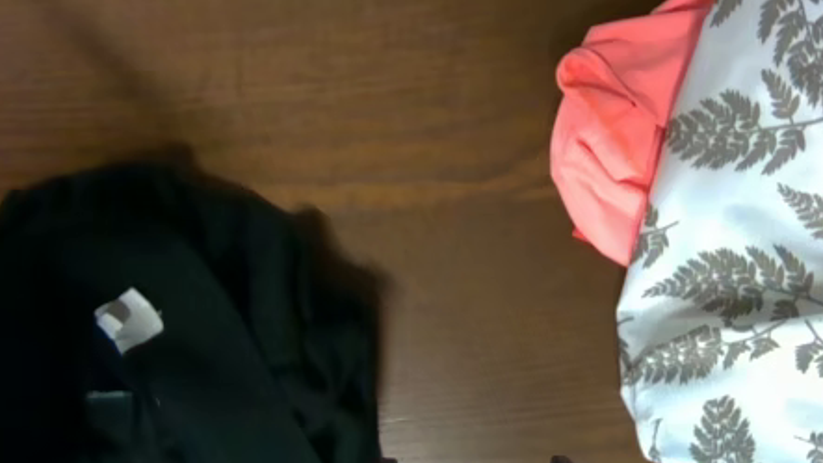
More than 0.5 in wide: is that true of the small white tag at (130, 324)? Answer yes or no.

yes

